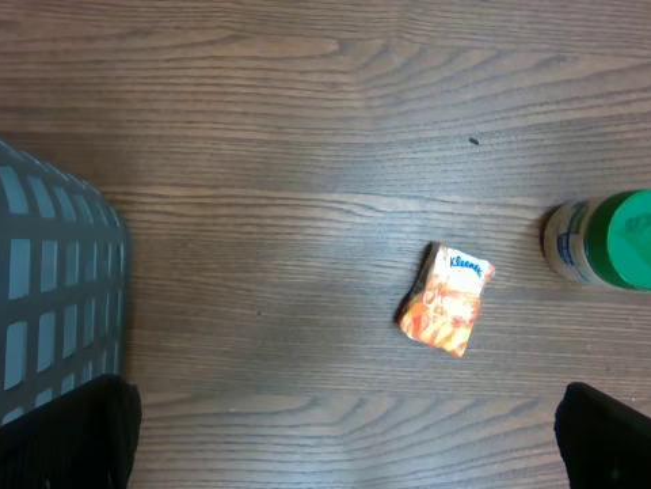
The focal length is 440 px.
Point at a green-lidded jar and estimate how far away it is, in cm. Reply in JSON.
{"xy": [624, 238], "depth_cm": 27.6}
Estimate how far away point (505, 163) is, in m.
0.358
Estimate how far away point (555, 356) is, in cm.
36.1
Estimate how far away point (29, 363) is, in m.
0.193
